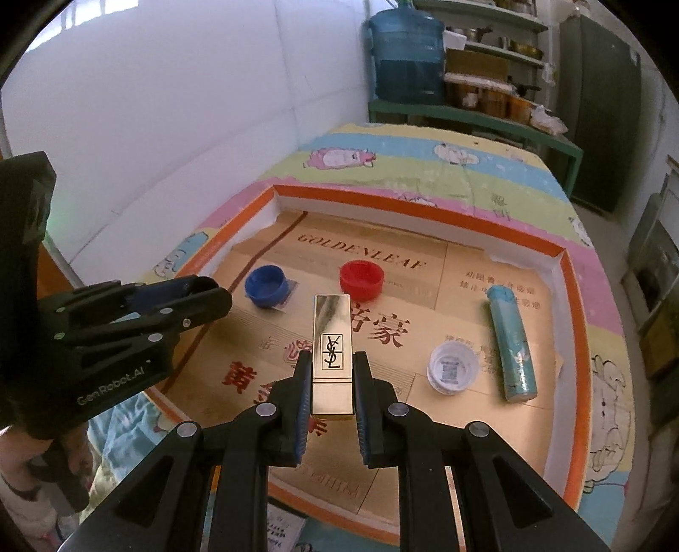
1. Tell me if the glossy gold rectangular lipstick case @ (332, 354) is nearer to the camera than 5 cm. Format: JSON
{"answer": false}
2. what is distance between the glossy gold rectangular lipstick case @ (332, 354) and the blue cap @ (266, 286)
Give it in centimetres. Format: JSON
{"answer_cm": 9.4}
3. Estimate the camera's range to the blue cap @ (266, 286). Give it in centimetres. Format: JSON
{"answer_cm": 18.8}
